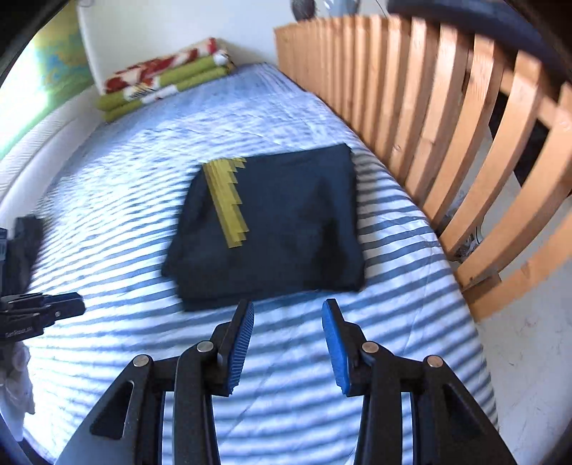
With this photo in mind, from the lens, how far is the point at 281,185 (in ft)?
0.987

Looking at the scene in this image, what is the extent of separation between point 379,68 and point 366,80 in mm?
66

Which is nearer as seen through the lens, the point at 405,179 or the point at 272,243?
the point at 272,243

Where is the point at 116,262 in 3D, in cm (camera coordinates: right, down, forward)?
(-25.2, 1.9, 25.3)

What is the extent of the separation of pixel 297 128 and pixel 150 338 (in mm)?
440

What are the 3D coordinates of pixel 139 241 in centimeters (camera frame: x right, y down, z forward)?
(-21.5, -1.0, 26.9)

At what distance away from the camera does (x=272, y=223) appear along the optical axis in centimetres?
26.3

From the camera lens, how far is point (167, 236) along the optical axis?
0.269 metres

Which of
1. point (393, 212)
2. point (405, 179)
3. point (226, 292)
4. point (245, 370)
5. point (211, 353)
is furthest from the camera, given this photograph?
point (405, 179)

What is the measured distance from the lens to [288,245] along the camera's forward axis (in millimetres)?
239

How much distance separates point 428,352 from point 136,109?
161.4cm

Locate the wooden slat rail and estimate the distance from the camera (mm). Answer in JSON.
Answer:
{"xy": [446, 125], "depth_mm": 203}

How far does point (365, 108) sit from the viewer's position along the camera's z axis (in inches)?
14.95

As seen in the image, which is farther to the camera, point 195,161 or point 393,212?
point 195,161

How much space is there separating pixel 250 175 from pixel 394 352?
30.3 cm

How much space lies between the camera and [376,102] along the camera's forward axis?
1.077 feet

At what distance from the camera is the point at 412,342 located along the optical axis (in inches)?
7.27

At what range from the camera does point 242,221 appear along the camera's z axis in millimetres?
270
